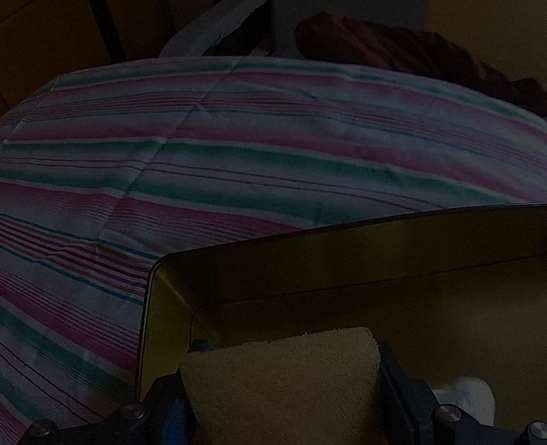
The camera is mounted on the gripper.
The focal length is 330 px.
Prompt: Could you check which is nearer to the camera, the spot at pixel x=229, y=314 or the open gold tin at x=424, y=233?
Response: The open gold tin at x=424, y=233.

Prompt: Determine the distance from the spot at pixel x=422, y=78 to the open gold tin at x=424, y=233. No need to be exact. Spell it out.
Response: Two hundred thirty-three millimetres.

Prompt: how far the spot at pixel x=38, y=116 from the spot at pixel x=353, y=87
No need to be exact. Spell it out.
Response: Four hundred twenty-one millimetres.

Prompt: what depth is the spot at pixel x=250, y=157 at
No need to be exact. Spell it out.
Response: Two hundred thirty-six millimetres.

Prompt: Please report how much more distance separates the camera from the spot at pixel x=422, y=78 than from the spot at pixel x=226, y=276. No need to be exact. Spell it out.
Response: One hundred forty-three millimetres.

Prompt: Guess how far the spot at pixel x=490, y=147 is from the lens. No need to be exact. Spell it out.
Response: Two hundred twenty millimetres.

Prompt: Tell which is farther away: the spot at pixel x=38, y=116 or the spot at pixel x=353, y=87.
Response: The spot at pixel x=38, y=116.

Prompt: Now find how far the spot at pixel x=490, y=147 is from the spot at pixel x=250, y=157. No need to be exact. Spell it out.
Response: One hundred ninety-one millimetres.

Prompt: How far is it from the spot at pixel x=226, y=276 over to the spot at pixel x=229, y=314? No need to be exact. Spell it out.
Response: Twenty-eight millimetres.

